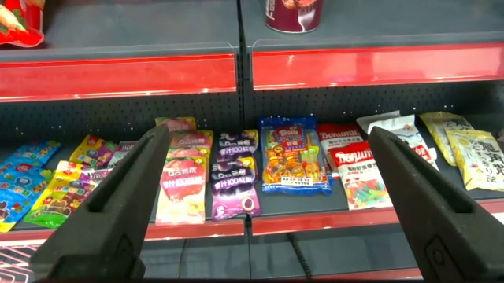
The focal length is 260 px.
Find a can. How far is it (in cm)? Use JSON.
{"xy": [293, 15], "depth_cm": 27.7}
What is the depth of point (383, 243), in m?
0.947
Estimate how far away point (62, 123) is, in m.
0.712
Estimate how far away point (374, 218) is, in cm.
60.1
